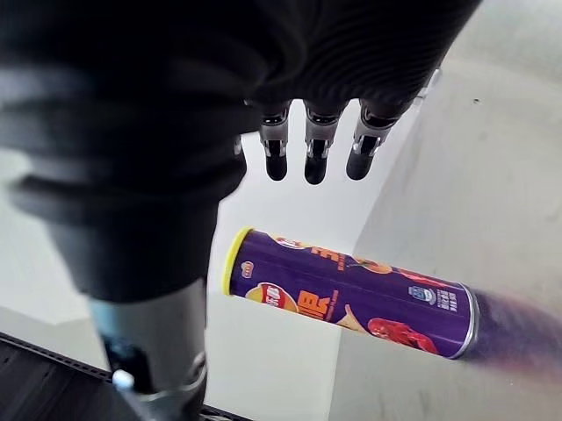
Edge to edge, the can spans 2.1 inches.
A ruler laid along the can would read about 7.3 inches.
